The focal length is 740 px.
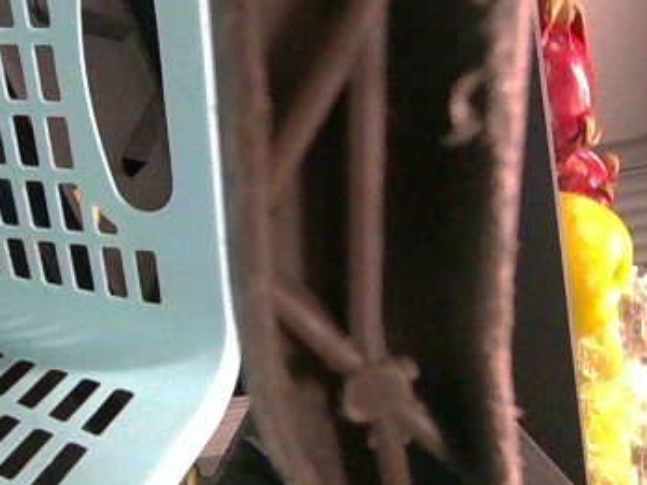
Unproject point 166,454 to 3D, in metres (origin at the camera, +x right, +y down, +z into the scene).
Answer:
(-0.052, 0.070, 0.249)

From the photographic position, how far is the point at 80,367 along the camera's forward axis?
0.290m

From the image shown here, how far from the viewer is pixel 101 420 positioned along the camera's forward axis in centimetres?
26.5

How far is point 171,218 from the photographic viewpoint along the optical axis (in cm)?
27.1

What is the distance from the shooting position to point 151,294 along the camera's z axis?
0.293 metres

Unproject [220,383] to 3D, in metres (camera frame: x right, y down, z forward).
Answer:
(-0.038, 0.051, 0.274)

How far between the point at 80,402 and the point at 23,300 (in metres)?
0.060

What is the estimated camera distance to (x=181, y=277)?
280mm

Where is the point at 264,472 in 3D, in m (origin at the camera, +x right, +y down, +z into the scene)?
(-0.006, 0.023, 0.076)

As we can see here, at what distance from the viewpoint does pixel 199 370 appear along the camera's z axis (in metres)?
0.279

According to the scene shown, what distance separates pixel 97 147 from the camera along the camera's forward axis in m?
0.268

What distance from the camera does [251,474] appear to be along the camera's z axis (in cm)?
7.6

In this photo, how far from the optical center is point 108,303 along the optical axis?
0.294 m
